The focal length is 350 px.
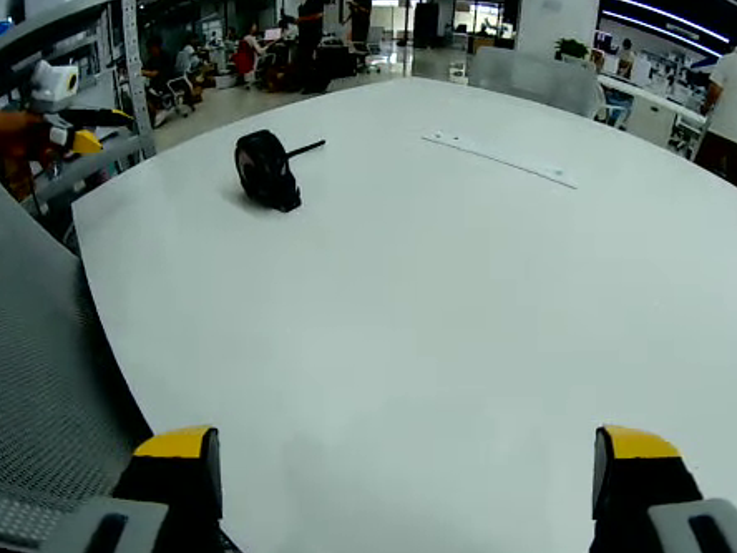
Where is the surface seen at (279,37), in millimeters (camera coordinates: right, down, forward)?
(-1396, -3423, 4106)

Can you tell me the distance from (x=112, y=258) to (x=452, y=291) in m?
0.41

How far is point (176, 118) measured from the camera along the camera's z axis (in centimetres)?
352.1

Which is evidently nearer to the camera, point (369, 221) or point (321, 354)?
point (321, 354)

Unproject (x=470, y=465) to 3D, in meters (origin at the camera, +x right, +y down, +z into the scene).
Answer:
(0.060, 0.117, 0.186)

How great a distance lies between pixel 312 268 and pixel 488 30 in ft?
21.41

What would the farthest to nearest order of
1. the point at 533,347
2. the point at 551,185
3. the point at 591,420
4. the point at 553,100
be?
the point at 553,100 > the point at 551,185 > the point at 533,347 > the point at 591,420

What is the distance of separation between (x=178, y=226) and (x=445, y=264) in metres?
0.33

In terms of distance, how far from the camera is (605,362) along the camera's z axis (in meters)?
0.23

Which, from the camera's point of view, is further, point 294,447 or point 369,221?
point 369,221

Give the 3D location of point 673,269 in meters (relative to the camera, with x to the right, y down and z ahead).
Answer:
(0.372, -0.005, 0.310)

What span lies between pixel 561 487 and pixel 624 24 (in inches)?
289.53

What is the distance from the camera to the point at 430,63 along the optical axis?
15.301 ft

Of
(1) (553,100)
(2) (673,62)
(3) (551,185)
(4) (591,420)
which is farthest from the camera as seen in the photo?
(2) (673,62)

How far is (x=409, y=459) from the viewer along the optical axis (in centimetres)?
19.3

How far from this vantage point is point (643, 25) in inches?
138.21

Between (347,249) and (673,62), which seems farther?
(673,62)

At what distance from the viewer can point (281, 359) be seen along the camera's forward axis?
0.833ft

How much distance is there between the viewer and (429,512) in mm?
166

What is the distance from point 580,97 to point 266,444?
1214 millimetres

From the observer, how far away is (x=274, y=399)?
22.8 centimetres

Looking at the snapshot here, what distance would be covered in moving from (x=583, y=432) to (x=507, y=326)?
0.11 m

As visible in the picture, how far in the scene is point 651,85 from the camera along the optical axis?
3595 mm
